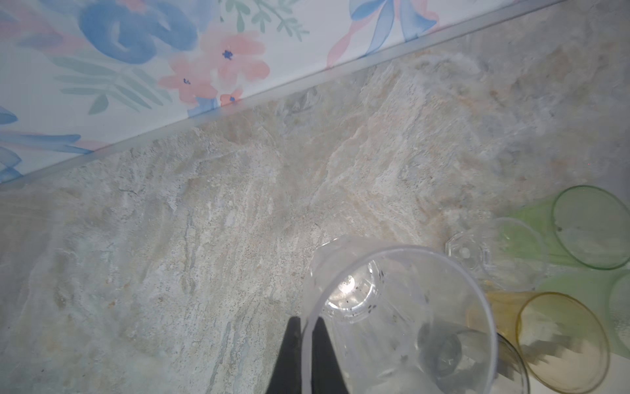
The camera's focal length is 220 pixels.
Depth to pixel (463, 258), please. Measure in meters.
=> About 0.274 m
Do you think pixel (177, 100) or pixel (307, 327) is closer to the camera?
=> Pixel (307, 327)
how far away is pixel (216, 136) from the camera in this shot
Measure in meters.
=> About 0.333 m
